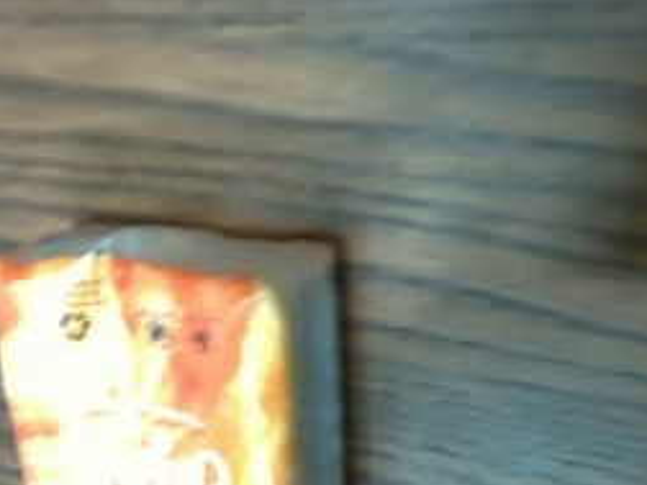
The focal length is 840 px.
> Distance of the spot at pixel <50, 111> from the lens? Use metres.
0.149 m
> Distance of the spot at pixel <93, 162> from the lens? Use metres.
0.149 m
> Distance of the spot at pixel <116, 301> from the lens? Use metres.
0.128 m
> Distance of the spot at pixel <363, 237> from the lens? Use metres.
0.136 m
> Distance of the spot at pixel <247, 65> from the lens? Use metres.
0.135 m
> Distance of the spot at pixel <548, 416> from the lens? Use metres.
0.132 m
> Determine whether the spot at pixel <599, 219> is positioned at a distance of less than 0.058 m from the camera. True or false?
False
